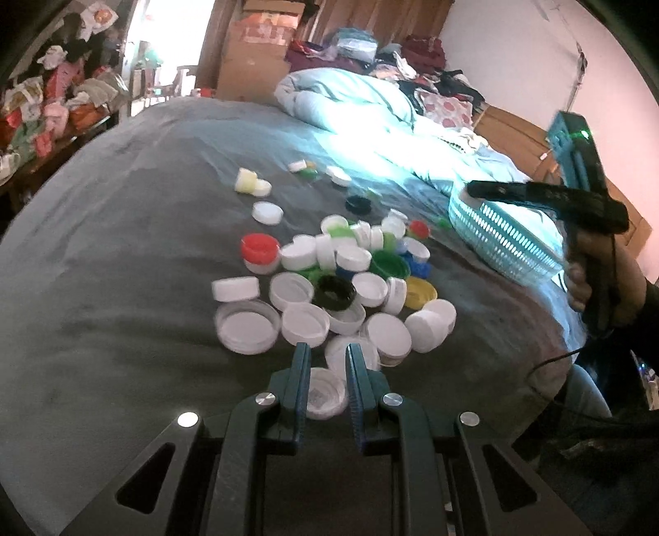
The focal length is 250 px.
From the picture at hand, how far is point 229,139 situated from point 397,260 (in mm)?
464

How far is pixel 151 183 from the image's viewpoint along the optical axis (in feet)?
0.895

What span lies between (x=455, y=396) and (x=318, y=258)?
16.2 cm

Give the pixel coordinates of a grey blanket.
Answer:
(102, 255)

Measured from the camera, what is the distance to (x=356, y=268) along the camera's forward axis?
213 millimetres

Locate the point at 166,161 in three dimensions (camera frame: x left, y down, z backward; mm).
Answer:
(265, -179, -329)

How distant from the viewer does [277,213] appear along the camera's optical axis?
27.0 cm

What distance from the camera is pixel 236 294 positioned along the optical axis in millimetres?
162

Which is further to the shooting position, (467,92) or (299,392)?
(467,92)

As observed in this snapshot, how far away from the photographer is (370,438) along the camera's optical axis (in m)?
0.063

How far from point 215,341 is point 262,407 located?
94mm

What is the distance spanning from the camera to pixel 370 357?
15.0cm

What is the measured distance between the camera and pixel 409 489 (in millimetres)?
39

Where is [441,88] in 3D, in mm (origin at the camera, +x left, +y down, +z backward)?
(-808, -1318, -1369)

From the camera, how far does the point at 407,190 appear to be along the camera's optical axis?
1.817 feet

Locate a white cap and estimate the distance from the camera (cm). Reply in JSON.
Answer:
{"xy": [324, 391], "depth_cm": 13.1}

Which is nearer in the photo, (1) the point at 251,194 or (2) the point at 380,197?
(1) the point at 251,194

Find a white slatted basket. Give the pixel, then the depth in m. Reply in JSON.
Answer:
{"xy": [502, 239], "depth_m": 0.347}

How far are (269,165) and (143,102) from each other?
13.609 feet

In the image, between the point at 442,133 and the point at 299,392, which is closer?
the point at 299,392

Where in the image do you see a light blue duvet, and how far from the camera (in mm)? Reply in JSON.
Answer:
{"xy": [350, 95], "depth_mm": 883}
